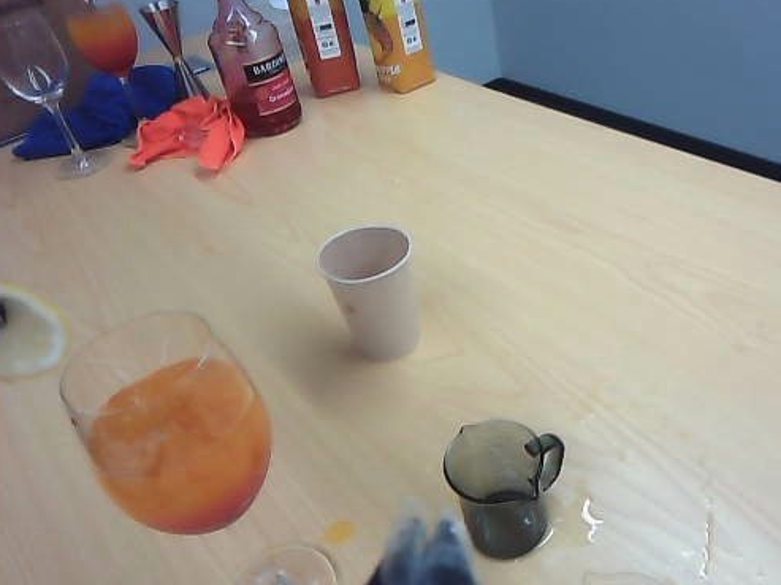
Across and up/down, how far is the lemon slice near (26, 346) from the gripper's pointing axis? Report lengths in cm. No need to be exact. left: 18 centimeters, down: 10 centimeters
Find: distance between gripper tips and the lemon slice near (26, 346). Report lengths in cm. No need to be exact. 26 centimeters
